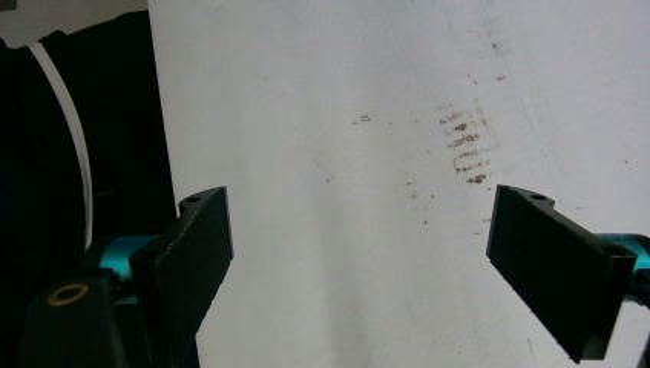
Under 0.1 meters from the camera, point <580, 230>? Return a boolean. true
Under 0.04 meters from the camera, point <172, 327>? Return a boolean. false
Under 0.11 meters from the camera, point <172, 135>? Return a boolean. false
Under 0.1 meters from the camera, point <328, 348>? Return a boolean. false
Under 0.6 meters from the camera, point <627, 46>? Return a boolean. true
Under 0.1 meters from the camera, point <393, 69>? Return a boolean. false
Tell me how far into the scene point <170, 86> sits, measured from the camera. 0.278 meters
